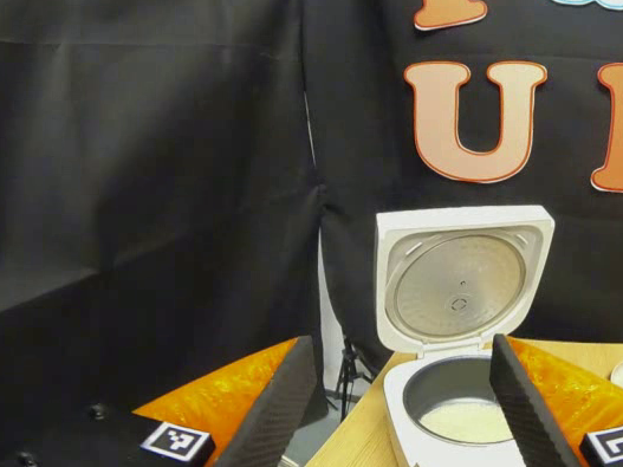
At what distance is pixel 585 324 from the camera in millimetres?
703

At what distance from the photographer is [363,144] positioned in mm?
890

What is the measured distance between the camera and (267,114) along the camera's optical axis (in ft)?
2.691

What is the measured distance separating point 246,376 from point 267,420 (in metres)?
0.023

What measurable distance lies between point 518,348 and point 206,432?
112 mm

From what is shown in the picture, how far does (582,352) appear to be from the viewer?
619 millimetres

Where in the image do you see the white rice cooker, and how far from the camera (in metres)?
(461,458), 0.325 metres

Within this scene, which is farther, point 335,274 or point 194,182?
point 335,274

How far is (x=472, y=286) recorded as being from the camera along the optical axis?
439 millimetres

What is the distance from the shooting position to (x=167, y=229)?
65.1 centimetres

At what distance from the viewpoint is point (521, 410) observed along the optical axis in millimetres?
96

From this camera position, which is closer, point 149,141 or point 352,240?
point 149,141

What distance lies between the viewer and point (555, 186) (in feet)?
2.157

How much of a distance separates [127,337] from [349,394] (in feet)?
3.335

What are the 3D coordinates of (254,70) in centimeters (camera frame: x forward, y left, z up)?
(76.4, 14.4, 40.0)

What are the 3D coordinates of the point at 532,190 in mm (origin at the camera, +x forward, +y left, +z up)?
(690, -461, 94)

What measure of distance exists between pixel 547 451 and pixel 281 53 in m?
0.948

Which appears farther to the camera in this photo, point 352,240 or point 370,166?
point 352,240
